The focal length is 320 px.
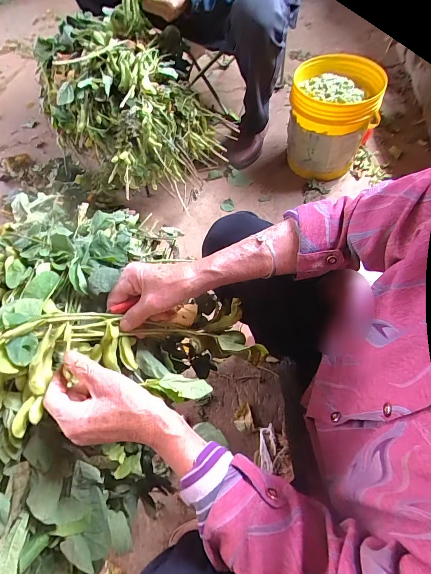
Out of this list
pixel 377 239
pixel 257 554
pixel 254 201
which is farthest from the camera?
pixel 254 201

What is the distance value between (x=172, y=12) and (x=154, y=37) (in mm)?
76

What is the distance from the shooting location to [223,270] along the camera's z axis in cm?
37.1

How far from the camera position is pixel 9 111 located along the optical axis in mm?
1261

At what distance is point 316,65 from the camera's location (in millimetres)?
928

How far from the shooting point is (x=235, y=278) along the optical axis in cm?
38.8

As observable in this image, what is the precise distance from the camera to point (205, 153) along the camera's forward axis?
87.9 cm

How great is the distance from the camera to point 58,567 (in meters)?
0.34

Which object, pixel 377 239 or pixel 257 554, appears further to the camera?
pixel 377 239

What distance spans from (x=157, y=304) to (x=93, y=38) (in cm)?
69.9

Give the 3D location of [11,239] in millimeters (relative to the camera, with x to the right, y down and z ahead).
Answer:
(-264, -61, 414)

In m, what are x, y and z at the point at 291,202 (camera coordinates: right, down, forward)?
(0.234, -0.259, 0.982)

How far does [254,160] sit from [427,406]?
999 millimetres

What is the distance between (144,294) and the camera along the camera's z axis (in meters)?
0.36

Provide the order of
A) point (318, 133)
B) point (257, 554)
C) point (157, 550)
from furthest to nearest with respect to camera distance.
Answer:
point (318, 133), point (157, 550), point (257, 554)

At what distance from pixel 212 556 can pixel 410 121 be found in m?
1.35

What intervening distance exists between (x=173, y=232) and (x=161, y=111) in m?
0.45

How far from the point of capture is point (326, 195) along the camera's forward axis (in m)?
0.99

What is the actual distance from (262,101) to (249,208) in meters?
0.32

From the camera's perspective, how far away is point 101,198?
3.174 ft

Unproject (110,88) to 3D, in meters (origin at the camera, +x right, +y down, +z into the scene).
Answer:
(-0.242, -0.458, 0.738)

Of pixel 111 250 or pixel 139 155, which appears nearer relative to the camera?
pixel 111 250

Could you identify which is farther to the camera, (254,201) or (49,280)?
(254,201)
